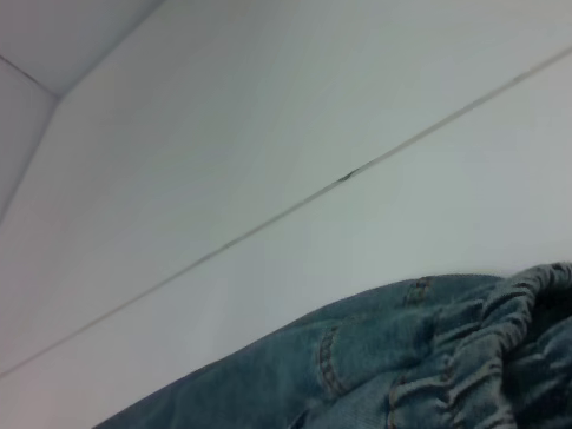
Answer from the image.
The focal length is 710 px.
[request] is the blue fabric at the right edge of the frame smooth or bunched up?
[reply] bunched up
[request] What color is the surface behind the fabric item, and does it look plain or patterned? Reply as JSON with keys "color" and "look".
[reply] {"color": "white", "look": "mostly plain"}
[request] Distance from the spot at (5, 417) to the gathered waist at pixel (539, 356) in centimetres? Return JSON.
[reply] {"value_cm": 55.5}
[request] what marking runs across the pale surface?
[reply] A thin, dark, straight line runs diagonally across it, with a small darker spot partway along.
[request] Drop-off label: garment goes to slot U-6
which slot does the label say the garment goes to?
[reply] The label says it goes to slot U-6.
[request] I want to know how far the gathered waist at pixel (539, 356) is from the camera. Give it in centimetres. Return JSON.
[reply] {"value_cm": 19.9}
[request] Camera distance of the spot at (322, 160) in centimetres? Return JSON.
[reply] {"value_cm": 46.7}
